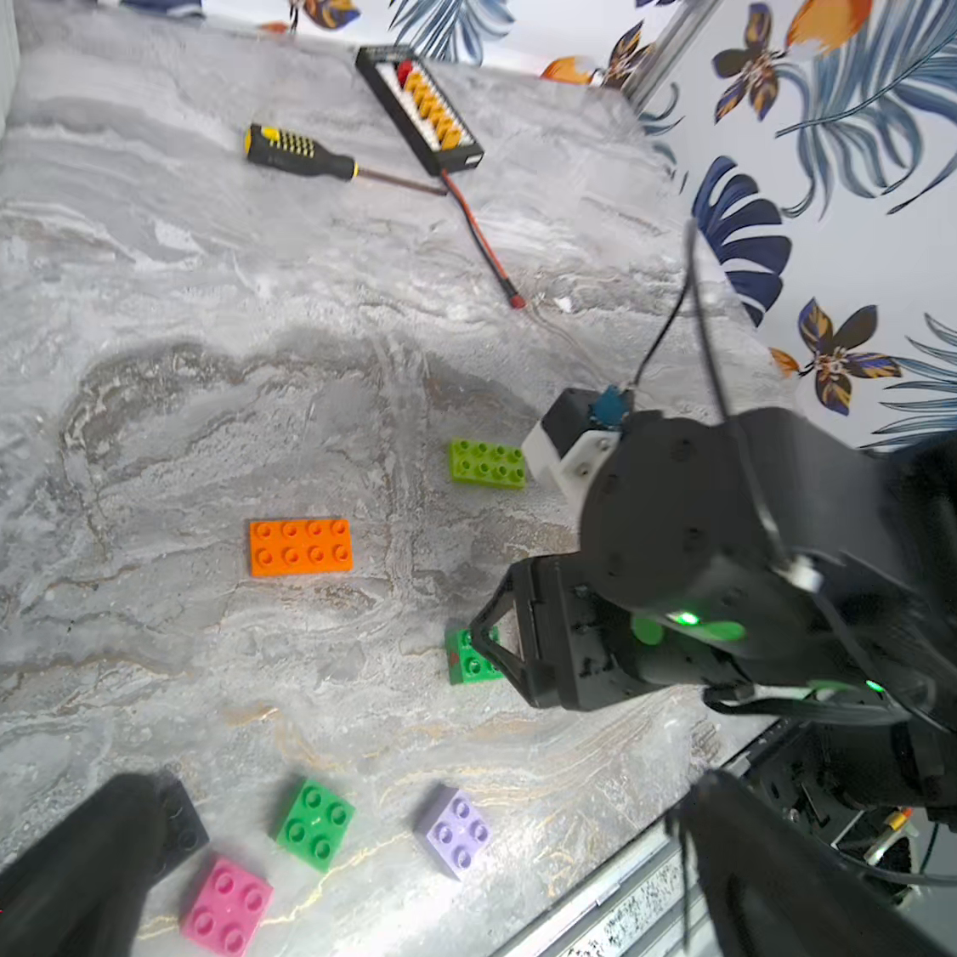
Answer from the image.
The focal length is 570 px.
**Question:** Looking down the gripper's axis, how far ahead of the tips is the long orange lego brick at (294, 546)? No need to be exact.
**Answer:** 10 inches

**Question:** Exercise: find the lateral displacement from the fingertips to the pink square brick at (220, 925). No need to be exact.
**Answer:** left: 4 inches

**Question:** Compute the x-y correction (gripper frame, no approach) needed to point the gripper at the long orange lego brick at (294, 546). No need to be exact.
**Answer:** left: 3 inches, down: 4 inches

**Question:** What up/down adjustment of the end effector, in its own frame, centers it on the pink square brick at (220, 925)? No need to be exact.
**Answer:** down: 8 inches

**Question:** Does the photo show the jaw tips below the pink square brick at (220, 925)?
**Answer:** no

